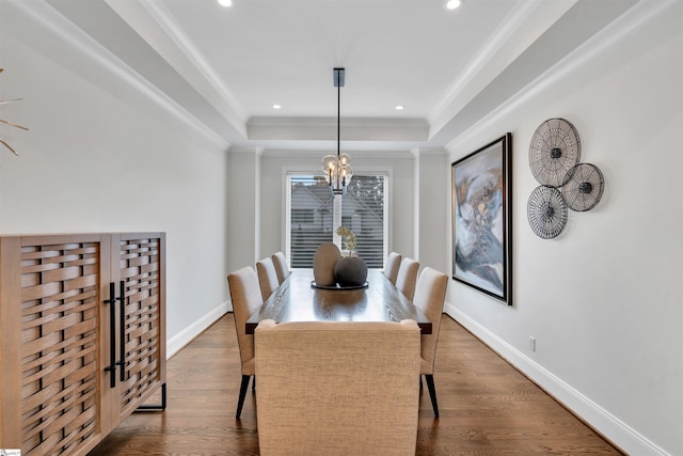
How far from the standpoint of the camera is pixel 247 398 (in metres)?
2.57

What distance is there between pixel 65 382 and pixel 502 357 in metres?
3.36

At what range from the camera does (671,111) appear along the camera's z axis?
1737 mm

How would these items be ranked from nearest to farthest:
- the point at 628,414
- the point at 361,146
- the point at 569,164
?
the point at 628,414
the point at 569,164
the point at 361,146

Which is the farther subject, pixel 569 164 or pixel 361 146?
pixel 361 146

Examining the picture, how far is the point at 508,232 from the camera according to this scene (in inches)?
129

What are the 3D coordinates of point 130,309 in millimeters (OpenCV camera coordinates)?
(-1209, 465, 2004)

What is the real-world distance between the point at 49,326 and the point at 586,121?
314 cm

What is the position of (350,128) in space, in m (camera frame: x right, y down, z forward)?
(0.12, -1.31, 4.60)

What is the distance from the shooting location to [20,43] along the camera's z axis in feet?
5.87

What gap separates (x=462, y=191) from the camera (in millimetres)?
4426

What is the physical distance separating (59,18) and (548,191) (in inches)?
131

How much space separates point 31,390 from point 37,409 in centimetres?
10

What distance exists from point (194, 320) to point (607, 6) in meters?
4.34

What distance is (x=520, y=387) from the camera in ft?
9.02

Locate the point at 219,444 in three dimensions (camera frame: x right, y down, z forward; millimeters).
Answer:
(-710, 1259, 2031)

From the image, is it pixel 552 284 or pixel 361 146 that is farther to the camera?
pixel 361 146

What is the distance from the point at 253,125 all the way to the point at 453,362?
3.66 m

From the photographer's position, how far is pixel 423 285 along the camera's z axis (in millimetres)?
2434

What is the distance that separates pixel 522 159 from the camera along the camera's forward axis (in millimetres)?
3090

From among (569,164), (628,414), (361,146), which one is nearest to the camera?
(628,414)

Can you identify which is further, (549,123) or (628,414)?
(549,123)

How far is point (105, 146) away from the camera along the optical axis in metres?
2.46
